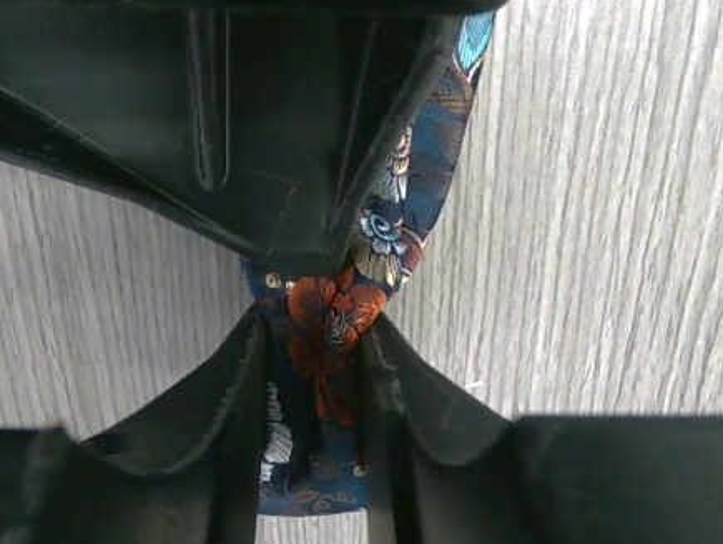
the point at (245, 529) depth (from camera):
0.101 m
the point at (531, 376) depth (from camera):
0.160 m
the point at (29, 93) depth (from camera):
0.077 m
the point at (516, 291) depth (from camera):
0.150 m
